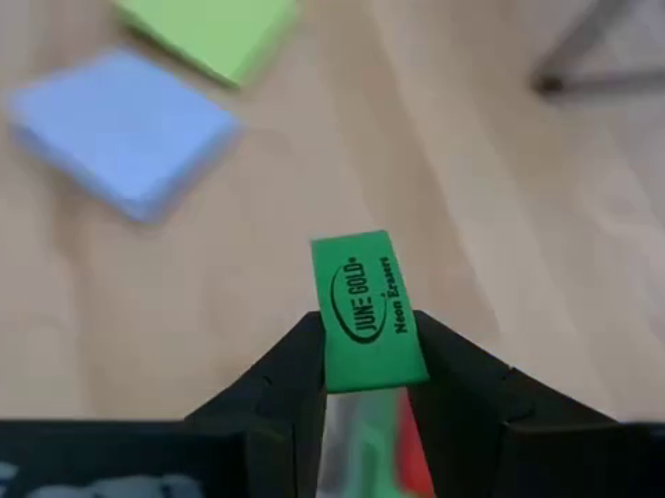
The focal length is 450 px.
**Question:** Compute the depth of the green eraser at <369, 311> in camera coordinates.
A. 33 cm
B. 10 cm
C. 61 cm
D. 18 cm
**Answer:** B

**Question:** For this image, is pixel <211, 275> less than 16 cm away from the camera?
A. No
B. Yes
**Answer:** A

**Question:** I want to know how far pixel <308, 392> is from the camera.
A. 7 cm
B. 11 cm
C. 4 cm
**Answer:** A

**Question:** Estimate the distance between the camera and pixel <209, 29>.
A. 13 cm
B. 25 cm
**Answer:** B

**Question:** How far is pixel <201, 33> from where the picture was taken?
A. 13 cm
B. 24 cm
C. 46 cm
**Answer:** B

